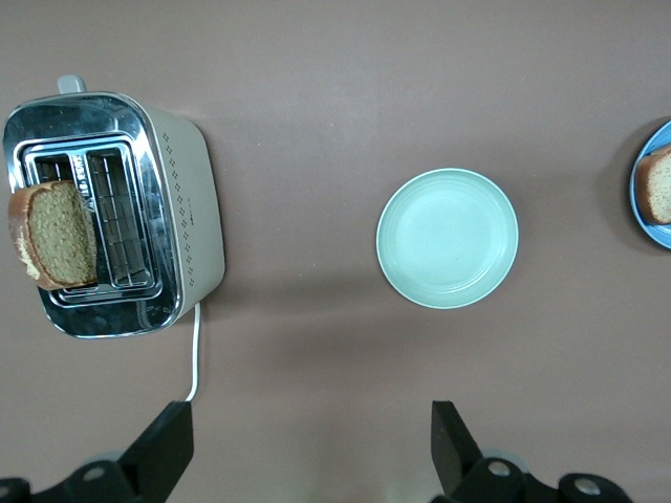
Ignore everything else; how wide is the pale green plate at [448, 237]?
19.9 cm
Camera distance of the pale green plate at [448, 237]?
58.5 cm
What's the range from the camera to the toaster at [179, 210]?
43.4 cm
